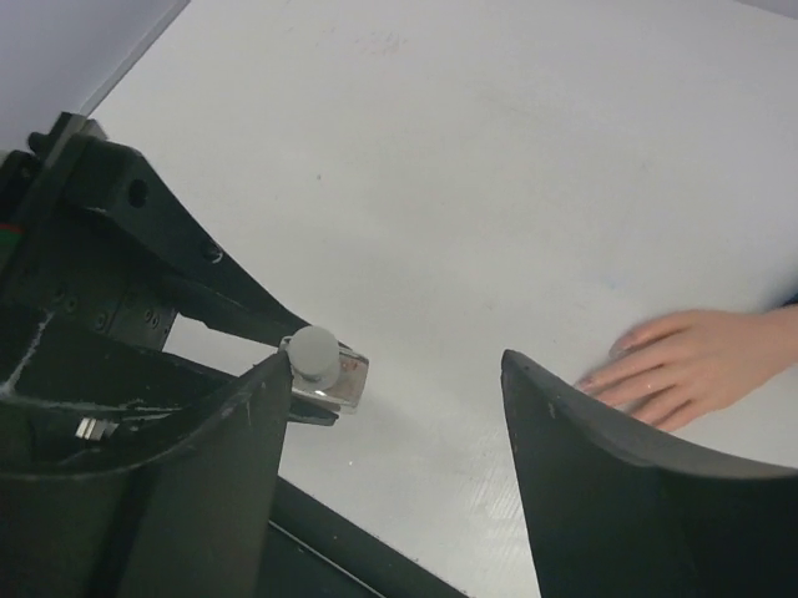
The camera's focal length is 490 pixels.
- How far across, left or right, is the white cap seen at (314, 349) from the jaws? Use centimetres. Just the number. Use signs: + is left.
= +2.5
